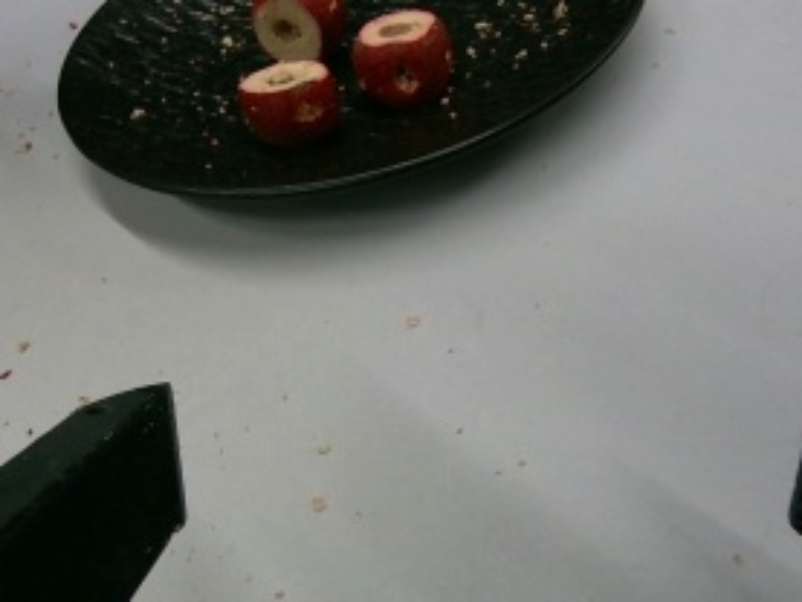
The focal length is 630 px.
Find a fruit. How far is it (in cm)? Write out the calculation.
Pixel: (290, 94)
Opposite edges: (241, 102), (337, 102)
Size in the image = 337 - 241 = 96 px
Actual size ≈ 2.7 cm
Depth = focal length × actual size / size in the image = 630 × 2.7 / 96 = 17.7 cm
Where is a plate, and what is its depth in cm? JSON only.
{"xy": [160, 56], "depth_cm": 23.3}
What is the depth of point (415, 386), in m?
0.149
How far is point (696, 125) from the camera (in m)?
0.184
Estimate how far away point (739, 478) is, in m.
0.124
